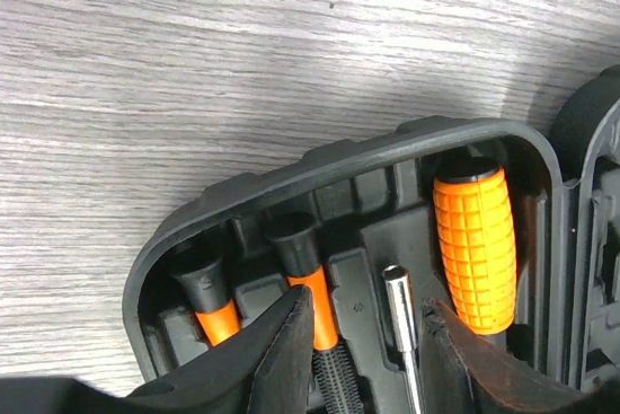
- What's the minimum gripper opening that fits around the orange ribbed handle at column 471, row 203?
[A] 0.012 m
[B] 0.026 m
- B
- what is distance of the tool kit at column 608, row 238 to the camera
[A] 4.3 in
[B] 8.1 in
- B
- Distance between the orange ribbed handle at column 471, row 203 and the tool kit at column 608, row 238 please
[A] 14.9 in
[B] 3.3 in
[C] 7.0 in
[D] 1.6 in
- B
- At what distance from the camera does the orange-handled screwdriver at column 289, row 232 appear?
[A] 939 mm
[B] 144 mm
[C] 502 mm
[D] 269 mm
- B
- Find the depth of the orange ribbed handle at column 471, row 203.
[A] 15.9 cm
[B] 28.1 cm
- A
